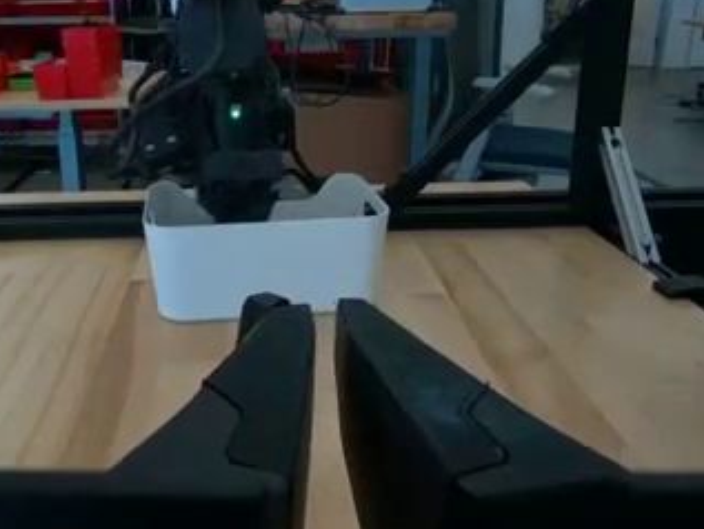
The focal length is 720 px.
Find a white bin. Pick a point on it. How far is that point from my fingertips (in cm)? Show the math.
Where the fingertips would meet: at (336, 340), depth ≈ 11.0 cm
White bin: at (305, 254), depth ≈ 55.8 cm
Ahead = object depth - fingertip depth = 55.8 - 11.0 = 44.8 cm
Right of the fingertips ≈ 1.7 cm
Down from the fingertips ≈ 1.2 cm
Distance = sqrt(ahead^2 + right^2 + down^2) = sqrt(44.8^2 + 1.7^2 + 1.2^2) = 44.8 cm
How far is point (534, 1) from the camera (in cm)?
473.4
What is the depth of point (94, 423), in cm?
44.1
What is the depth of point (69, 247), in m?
0.740
